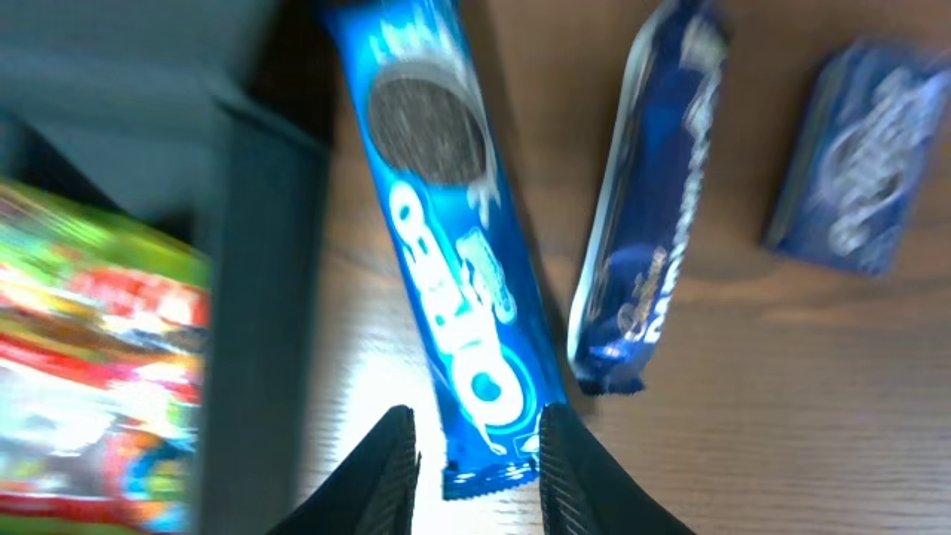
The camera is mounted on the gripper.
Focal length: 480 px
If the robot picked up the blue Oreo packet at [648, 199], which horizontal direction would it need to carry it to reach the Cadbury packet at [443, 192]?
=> left
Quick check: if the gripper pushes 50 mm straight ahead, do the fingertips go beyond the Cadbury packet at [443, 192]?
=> no
